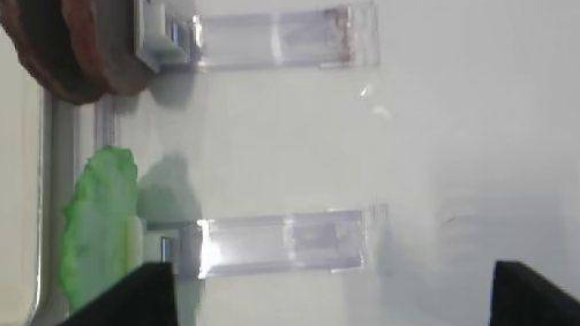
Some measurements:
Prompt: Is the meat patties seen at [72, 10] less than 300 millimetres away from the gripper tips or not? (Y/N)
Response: Y

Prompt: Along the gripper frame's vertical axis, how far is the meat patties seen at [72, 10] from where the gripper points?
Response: 45 millimetres up

